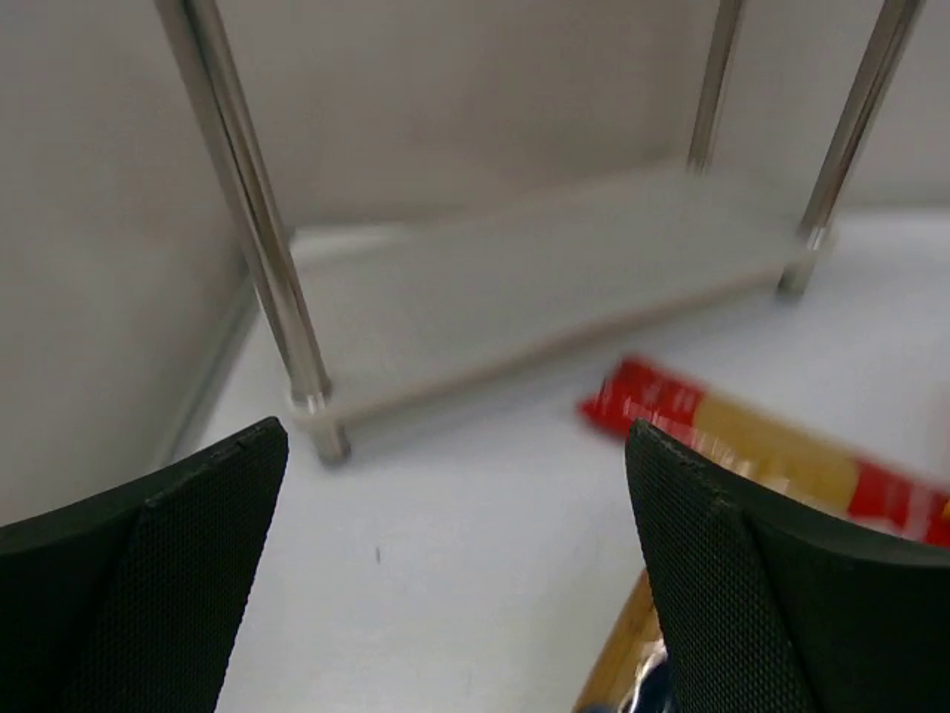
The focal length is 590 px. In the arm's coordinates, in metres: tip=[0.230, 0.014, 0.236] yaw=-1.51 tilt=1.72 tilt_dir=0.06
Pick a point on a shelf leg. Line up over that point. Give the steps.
Shelf leg: at (193, 23)
Going straight down, the gripper lands: below the image
Offset right in the image ~ -0.113 m
Offset up in the image ~ 0.175 m
Image right, in the arm's axes = (cos(yaw), sin(yaw)) = (cos(-1.51), sin(-1.51)) = (0.061, -0.998)
Image up, in the arm's axes = (-sin(yaw), cos(yaw)) = (0.998, 0.061)
Move = offset right * image right + offset up * image up = -0.113 * (0.061, -0.998) + 0.175 * (0.998, 0.061) = (0.168, 0.123) m
New position = tip + move = (0.230, 0.014) + (0.168, 0.123) = (0.398, 0.137) m
Distance to move = sqrt(0.168**2 + 0.123**2) = 0.208 m
Lined up already (within 0.02 m)? 0.208 >= 0.02, so no
